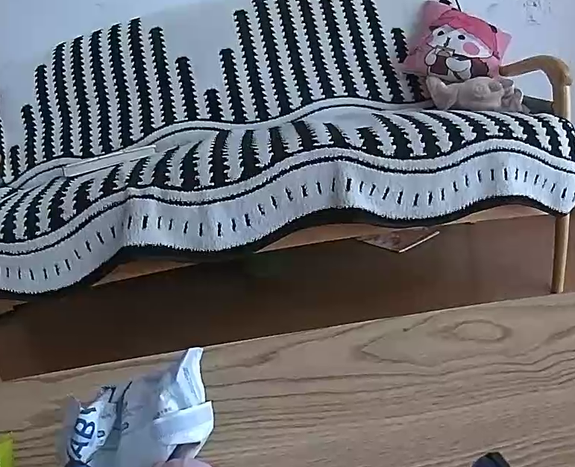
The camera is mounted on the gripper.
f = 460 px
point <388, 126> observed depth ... 98.6 centimeters
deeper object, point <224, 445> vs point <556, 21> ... point <556, 21>
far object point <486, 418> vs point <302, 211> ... point <302, 211>
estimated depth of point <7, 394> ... 31.6 centimeters
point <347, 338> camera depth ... 32.7 centimeters
